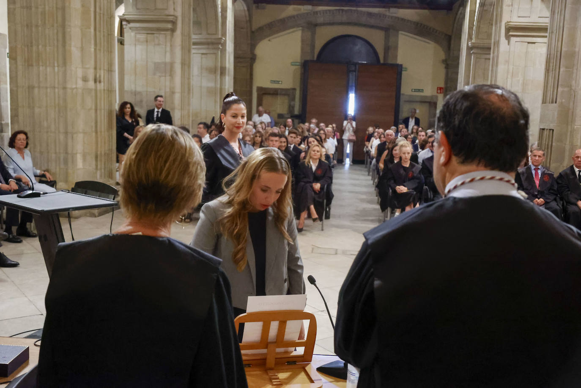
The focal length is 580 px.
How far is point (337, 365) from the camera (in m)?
2.203
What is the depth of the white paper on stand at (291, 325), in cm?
208.8
